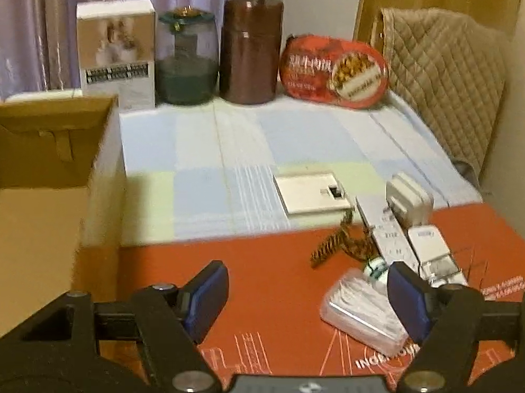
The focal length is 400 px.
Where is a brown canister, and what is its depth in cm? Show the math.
Pixel: (250, 49)
Opposite edges: (221, 48), (280, 52)
Size in pixels = √((280 − 221)² + (52 − 48)²) = 59 px
Actual size ≈ 10.7 cm
Distance = focal length × actual size ÷ size in pixels = 400 × 10.7 ÷ 59 = 72.5 cm
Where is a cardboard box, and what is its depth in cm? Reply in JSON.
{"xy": [115, 33], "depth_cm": 54.7}
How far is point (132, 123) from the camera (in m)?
0.610
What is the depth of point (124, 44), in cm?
56.5
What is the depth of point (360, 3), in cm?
79.7
